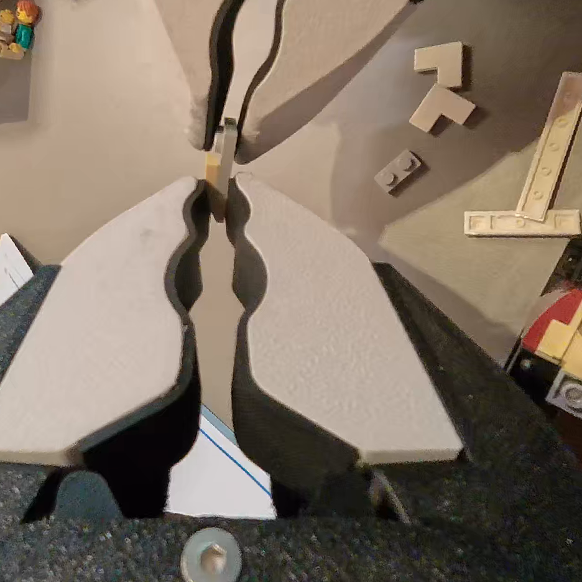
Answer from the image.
1. Which is the more distant of the point at (553, 356) and the point at (8, 257)?
[a] the point at (553, 356)
[b] the point at (8, 257)
[b] the point at (8, 257)
2. Compare the point at (250, 6) with the point at (429, 307): which one is closer to the camera?
[a] the point at (429, 307)
[b] the point at (250, 6)
[a] the point at (429, 307)
3. How far is the point at (323, 284) from me, looking through this camera?
[a] 22cm
[b] 9cm
[c] 6cm
[d] 14cm
[b] 9cm
4. Judge whether the point at (336, 303) lies more than 4cm away from the camera.
[a] No
[b] Yes
[b] Yes
5. how far away is the point at (277, 70) from the camera in this shot
[a] 11cm
[b] 19cm
[c] 6cm
[a] 11cm
